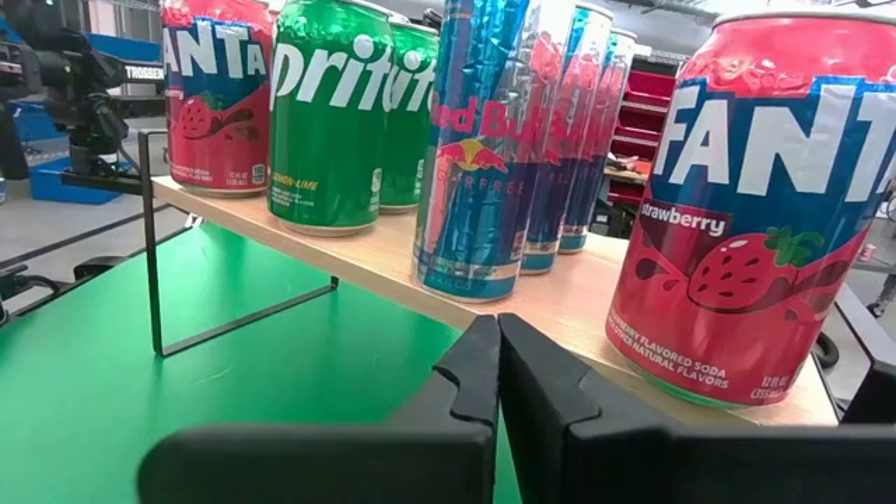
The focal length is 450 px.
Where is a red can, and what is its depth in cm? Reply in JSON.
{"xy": [216, 30], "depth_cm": 26.9}
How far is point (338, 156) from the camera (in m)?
0.244
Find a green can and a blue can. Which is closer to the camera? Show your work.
Green can: at (415, 53), depth ≈ 28.0 cm
Blue can: at (499, 70), depth ≈ 17.2 cm
Comparison: 17.2 < 28.0
Closer to the camera: blue can
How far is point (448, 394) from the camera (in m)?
0.065
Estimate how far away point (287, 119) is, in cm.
24.0
